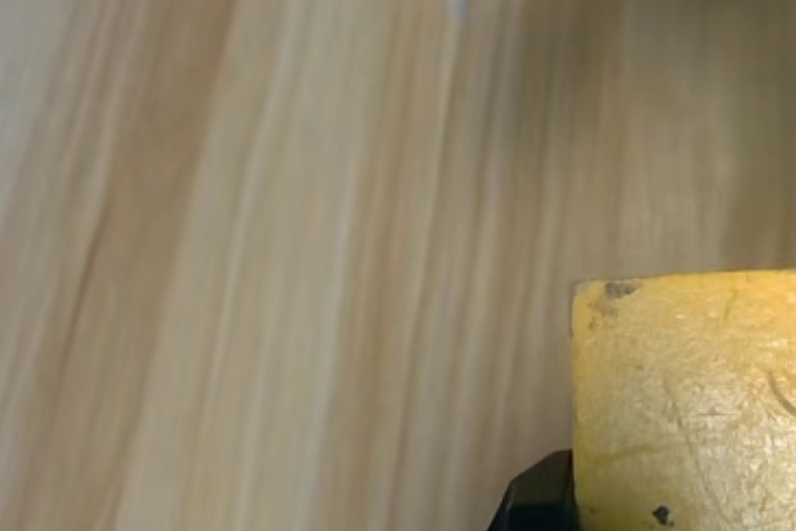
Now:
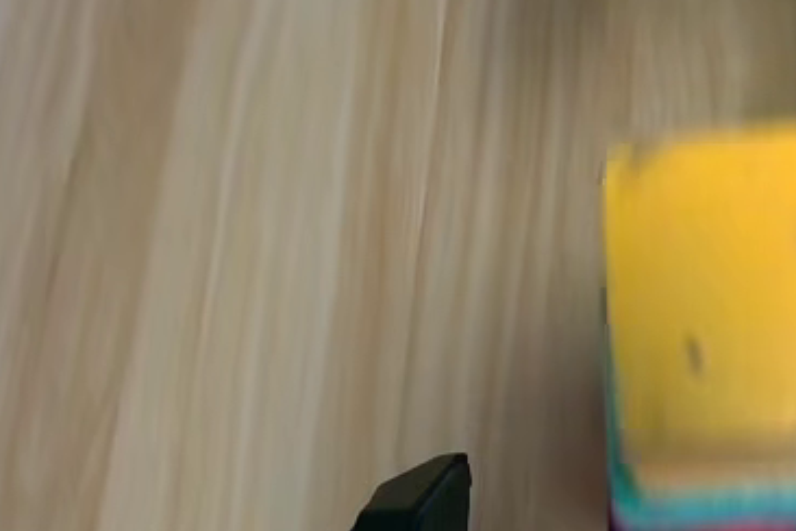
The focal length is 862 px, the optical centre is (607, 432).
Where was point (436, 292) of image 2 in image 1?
[430, 378]
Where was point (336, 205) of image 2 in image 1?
[337, 293]
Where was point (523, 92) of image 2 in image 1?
[517, 185]
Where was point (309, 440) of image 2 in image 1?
[305, 522]
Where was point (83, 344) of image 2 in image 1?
[93, 426]
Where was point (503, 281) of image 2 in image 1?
[495, 368]
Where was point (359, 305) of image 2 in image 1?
[357, 390]
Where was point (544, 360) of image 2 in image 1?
[533, 445]
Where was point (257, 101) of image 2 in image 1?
[266, 193]
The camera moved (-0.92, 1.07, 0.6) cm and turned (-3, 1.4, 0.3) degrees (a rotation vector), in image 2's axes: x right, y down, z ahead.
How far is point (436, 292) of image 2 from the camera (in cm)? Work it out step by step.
Same point in image 1: (430, 378)
Lens distortion: small
Without the rotation = (430, 378) rotated by (3, -1.4, -0.3) degrees = (407, 333)
Disparity in y = 333 - 292 = 41 px
Pixels from centre = 333 - 432 = -99 px
Depth = (focal length * move down - pixels from centre * move ahead) / disparity = (862 * 1.07 - (-99) * 0.6) / 41 = (922.34 - (-59.4)) / 41 = 981.74 / 41 = 23.9 cm
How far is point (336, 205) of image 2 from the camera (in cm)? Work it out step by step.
Same point in image 1: (337, 293)
Lens distortion: small
Without the rotation = (337, 293) rotated by (3, -1.4, -0.3) degrees = (310, 246)
Disparity in y = 246 - 205 = 41 px
Pixels from centre = 246 - 432 = -186 px
Depth = (focal length * move down - pixels from centre * move ahead) / disparity = (862 * 1.07 - (-186) * 0.6) / 41 = (922.34 - (-111.6)) / 41 = 1033.94 / 41 = 25.2 cm
